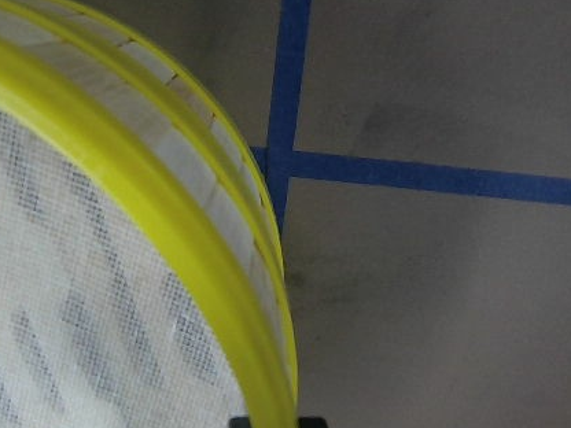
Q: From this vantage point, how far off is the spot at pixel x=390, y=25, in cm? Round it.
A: Close to 22 cm.
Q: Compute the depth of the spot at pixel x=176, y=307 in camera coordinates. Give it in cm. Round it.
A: Maybe 16 cm.
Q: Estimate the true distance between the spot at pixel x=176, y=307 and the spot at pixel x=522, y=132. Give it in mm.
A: Approximately 145 mm.
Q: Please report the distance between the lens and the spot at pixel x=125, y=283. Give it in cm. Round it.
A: Roughly 16 cm from the viewpoint.
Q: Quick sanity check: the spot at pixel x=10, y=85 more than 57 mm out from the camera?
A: yes
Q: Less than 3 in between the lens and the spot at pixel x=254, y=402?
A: no
